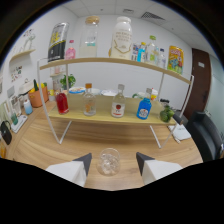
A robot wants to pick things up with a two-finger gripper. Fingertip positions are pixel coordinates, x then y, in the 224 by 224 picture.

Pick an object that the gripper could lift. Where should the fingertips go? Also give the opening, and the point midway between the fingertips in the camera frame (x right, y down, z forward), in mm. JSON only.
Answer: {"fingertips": [[95, 162], [122, 165]], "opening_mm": 90, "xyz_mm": [-11, 172, 253]}

